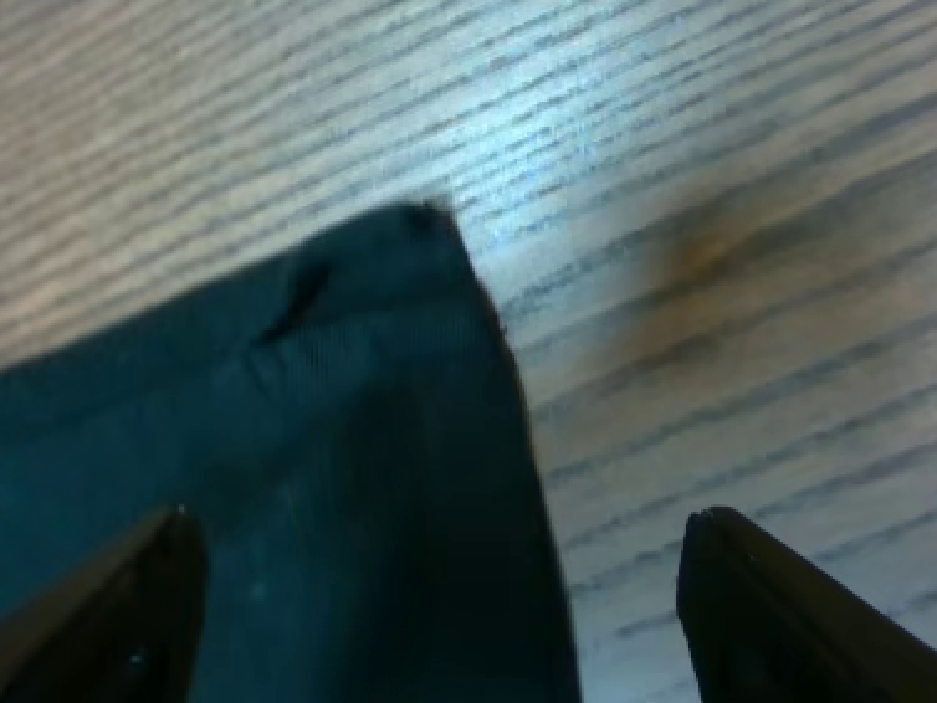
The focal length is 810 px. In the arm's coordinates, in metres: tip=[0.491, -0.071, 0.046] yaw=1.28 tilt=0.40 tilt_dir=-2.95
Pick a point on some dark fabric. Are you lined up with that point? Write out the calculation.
Dark fabric: at (301, 406)
Spot straight below the gripper: (496, 425)
Error right in the image ≈ -0.037 m
Error up in the image ≈ 0.001 m
Image right, in the arm's axes = (cos(yaw), sin(yaw)) = (cos(1.28), sin(1.28)) = (0.287, 0.958)
Image up, in the arm's axes = (-sin(yaw), cos(yaw)) = (-0.958, 0.287)
Move = error right × image right + error up × image up = -0.037 × (0.287, 0.958) + 0.001 × (-0.958, 0.287) = (-0.012, -0.035) m
New position = tip + move = (0.491, -0.071) + (-0.012, -0.035) = (0.479, -0.106) m
Distance to move = √((-0.012)² + (-0.035)²) = 0.037 m
Lined up (within 0.02 m)? 0.037 ≥ 0.02, so no
